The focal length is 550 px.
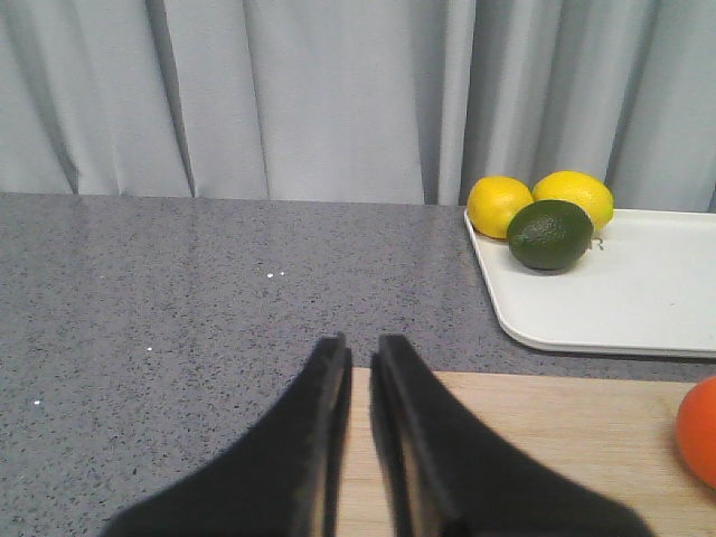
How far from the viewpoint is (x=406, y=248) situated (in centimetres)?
56.5

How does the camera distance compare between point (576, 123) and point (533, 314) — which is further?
point (576, 123)

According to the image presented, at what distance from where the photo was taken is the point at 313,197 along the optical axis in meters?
0.67

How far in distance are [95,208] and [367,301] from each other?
0.35 m

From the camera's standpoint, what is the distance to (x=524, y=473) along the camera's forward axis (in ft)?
0.22

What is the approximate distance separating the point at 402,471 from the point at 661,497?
270 mm

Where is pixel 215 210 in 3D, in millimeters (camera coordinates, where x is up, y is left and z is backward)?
(38, 165, -632)

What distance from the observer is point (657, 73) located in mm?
638

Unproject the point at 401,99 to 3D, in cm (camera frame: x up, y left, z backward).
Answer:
(16.2, -4.7, -61.5)

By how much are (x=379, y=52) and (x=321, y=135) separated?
0.371 ft

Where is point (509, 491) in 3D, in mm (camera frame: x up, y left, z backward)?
(-29, -17, -64)

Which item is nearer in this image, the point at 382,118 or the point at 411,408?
the point at 411,408

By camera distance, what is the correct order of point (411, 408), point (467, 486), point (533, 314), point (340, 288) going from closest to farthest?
point (467, 486) → point (411, 408) → point (533, 314) → point (340, 288)

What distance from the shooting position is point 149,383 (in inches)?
14.76

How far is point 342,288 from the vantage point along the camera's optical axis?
49.3 centimetres

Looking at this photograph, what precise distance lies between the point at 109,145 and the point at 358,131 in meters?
0.29

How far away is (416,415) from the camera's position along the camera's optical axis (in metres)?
0.08

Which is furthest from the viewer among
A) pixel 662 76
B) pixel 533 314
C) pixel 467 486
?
pixel 662 76

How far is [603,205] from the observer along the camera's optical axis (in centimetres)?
56.0

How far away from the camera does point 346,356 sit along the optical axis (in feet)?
0.37

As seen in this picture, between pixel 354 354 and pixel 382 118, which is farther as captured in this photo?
pixel 382 118

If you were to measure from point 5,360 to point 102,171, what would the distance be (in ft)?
1.02

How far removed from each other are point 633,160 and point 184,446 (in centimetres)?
61.8
